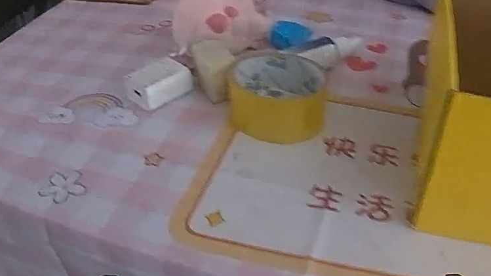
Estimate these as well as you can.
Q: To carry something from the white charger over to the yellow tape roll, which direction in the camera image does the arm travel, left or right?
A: right
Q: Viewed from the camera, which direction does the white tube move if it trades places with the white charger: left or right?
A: left
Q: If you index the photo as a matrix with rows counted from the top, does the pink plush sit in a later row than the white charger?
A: no
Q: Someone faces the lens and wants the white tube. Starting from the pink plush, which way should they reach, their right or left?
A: left
